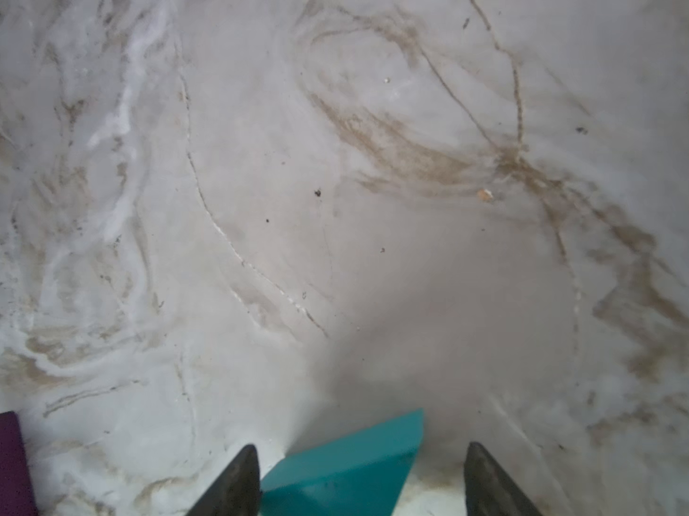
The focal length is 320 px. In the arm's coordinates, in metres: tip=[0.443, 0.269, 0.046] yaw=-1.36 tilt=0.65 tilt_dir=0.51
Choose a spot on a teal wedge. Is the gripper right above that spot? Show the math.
Teal wedge: at (344, 490)
Going straight down, the gripper lands at: (365, 462)
Gap right in the picture ~ -0.005 m
Gap up in the picture ~ -0.004 m
Picture right, in the arm's axes = (cos(yaw), sin(yaw)) = (cos(-1.36), sin(-1.36)) = (0.209, -0.978)
Picture up, in the arm's axes = (-sin(yaw), cos(yaw)) = (0.978, 0.209)
Move = gap right * picture right + gap up * picture up = -0.005 * (0.209, -0.978) + (-0.004) * (0.978, 0.209) = (-0.005, 0.004) m
Goal = tip + move = (0.443, 0.269) + (-0.005, 0.004) = (0.438, 0.273) m
Distance to move = sqrt((-0.005)**2 + 0.004**2) = 0.006 m
Lined up (within 0.02 m)? 0.006 < 0.02, so yes
